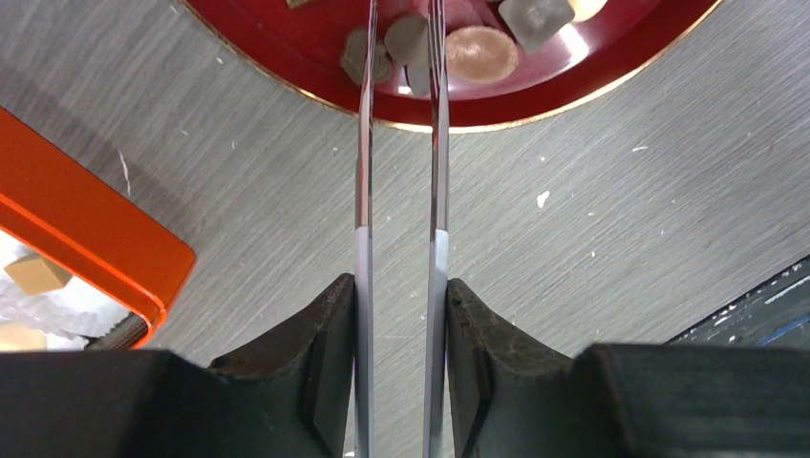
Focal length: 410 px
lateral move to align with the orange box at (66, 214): Left 15.6 cm.
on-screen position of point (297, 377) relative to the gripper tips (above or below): Below.
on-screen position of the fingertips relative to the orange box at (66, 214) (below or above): Below.
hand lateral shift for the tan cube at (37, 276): Left 19.9 cm.
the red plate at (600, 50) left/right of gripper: Right.
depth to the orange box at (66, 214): 19.2 cm.
